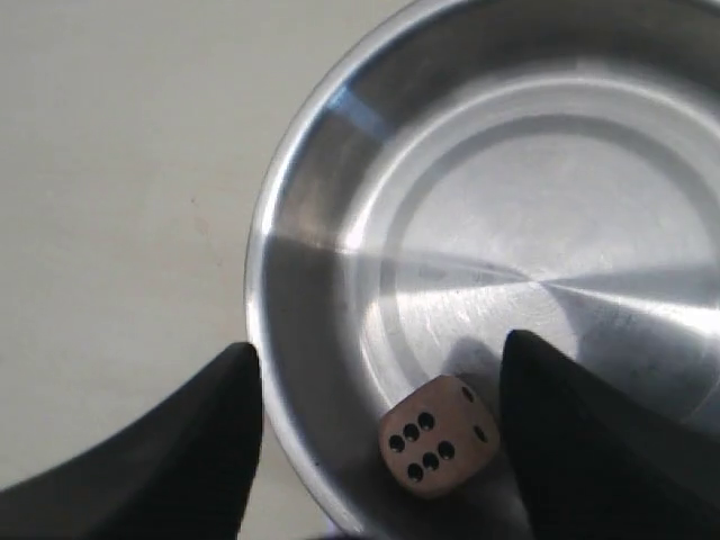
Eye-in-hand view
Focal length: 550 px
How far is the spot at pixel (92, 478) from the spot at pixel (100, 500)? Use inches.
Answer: 0.3 inches
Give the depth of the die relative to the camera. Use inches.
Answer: 6.5 inches
